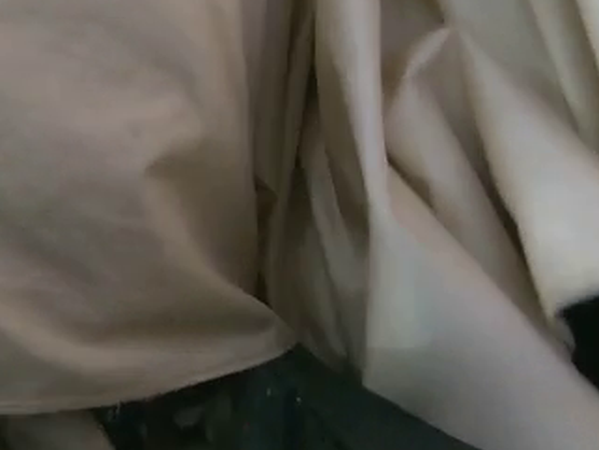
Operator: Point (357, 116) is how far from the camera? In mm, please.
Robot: 99 millimeters
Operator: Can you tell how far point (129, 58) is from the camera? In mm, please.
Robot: 83 millimeters
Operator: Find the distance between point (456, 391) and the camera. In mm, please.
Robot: 99 millimeters
